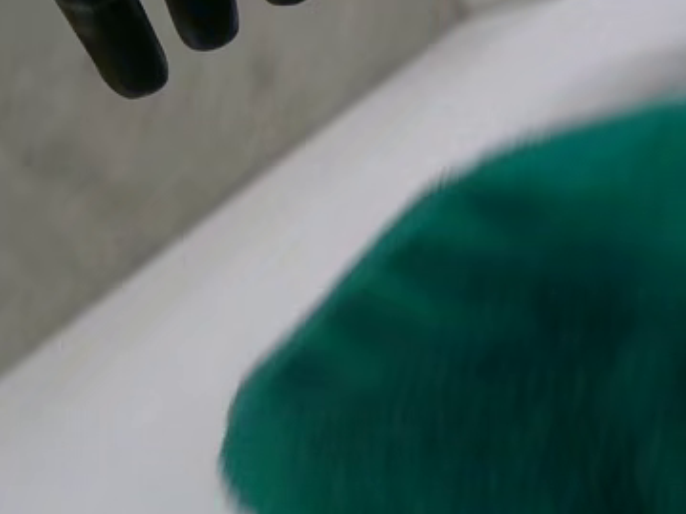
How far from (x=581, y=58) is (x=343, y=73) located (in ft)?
1.013

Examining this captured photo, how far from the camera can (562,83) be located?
413mm

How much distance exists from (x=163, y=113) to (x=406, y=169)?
0.270 metres

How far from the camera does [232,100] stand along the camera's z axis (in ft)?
2.157

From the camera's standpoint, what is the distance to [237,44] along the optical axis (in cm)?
65.5

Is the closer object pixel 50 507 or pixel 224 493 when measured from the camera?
pixel 224 493

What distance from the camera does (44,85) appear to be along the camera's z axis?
593 mm

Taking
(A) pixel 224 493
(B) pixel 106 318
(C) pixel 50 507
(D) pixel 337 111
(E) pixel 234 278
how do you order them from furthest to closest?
(D) pixel 337 111
(B) pixel 106 318
(E) pixel 234 278
(C) pixel 50 507
(A) pixel 224 493

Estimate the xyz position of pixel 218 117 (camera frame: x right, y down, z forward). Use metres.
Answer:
(-0.103, -0.118, 0.654)

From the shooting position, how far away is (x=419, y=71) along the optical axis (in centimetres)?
66.8

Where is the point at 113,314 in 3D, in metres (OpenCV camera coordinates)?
(-0.162, 0.041, 0.558)

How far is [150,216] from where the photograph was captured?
63.4 cm

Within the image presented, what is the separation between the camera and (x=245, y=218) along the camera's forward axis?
570mm

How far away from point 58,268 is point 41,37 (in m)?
0.174

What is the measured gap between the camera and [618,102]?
1.127ft

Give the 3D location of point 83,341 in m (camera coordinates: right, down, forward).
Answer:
(-0.179, 0.059, 0.545)

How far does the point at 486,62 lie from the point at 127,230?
0.315 meters

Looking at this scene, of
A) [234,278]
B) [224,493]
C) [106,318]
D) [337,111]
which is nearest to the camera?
[224,493]

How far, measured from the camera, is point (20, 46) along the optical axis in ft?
1.913

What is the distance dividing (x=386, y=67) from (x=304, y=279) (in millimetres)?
394

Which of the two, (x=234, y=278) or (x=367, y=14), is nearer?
(x=234, y=278)

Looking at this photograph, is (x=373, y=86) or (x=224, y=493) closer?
(x=224, y=493)

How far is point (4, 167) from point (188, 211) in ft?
0.455
